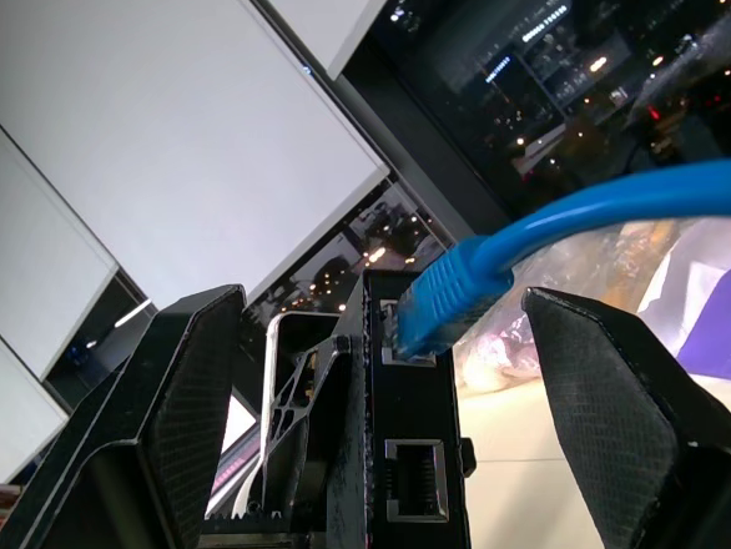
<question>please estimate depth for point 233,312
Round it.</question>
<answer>0.09 metres</answer>
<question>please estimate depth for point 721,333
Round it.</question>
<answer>0.30 metres</answer>
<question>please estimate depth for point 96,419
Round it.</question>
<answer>0.06 metres</answer>
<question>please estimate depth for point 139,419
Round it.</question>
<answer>0.06 metres</answer>
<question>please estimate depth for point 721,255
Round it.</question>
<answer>0.33 metres</answer>
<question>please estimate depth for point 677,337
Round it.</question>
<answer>0.32 metres</answer>
